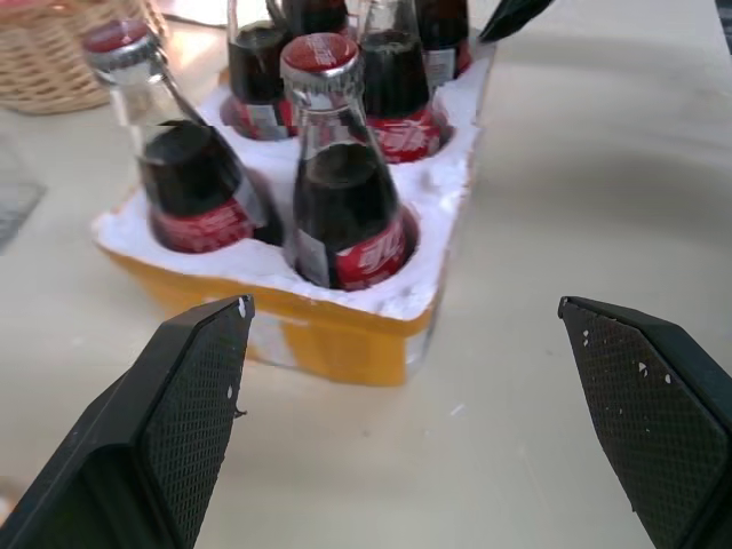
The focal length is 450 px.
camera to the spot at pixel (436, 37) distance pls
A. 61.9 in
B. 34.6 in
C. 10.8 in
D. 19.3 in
C
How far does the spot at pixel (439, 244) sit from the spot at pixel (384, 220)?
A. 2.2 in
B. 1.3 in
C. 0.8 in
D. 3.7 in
B
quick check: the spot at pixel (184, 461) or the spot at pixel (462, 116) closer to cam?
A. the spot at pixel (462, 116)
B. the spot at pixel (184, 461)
B
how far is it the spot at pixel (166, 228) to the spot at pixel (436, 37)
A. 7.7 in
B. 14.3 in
A
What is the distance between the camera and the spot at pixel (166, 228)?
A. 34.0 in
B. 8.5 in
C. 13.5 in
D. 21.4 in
B
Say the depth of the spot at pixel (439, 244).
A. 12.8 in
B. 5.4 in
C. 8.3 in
C
